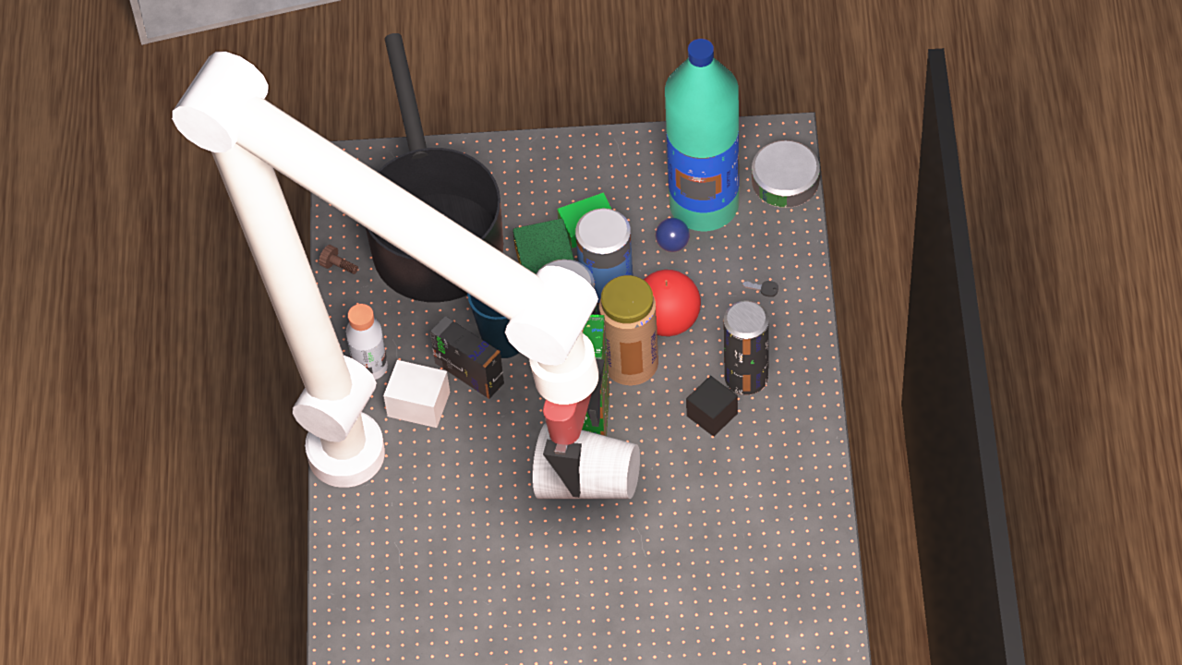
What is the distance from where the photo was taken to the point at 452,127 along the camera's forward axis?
16.256ft

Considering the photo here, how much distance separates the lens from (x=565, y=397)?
3.334m

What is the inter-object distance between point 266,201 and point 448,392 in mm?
547

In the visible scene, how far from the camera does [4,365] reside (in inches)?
186.90

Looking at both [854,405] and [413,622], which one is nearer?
[413,622]

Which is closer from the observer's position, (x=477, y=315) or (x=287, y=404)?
(x=477, y=315)

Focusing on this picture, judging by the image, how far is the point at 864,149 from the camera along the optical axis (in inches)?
192.83

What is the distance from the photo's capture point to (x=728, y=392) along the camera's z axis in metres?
3.739

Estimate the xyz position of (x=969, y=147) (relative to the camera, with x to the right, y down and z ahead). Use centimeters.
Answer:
(58.9, -28.8, 489.1)

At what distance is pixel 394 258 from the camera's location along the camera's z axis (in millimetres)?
3815

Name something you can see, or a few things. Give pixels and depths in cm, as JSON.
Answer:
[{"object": "box", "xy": [467, 356], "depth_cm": 375.0}, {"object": "can", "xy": [746, 347], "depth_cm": 369.3}]

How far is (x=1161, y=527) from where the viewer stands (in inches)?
177.55

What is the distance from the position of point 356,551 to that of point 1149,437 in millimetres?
1419

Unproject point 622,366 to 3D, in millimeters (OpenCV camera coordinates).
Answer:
(38, 40, 3760)

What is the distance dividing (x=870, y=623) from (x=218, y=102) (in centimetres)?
161.4

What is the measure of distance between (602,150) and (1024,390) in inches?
37.69

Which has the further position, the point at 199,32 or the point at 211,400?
the point at 199,32

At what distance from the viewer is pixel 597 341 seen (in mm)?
3641
